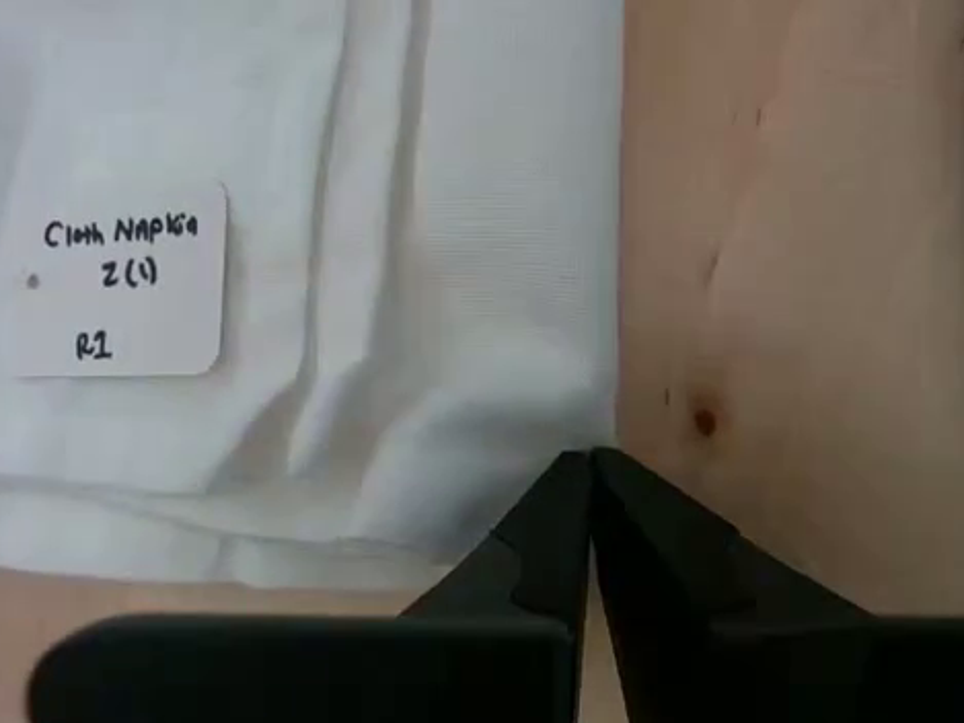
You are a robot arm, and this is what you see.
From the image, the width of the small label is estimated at 1.3 in.
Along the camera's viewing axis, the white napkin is 4.4 in out.
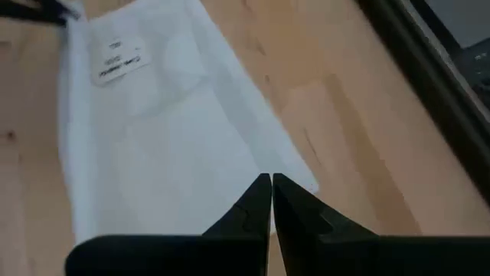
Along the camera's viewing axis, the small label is 8.7 in out.
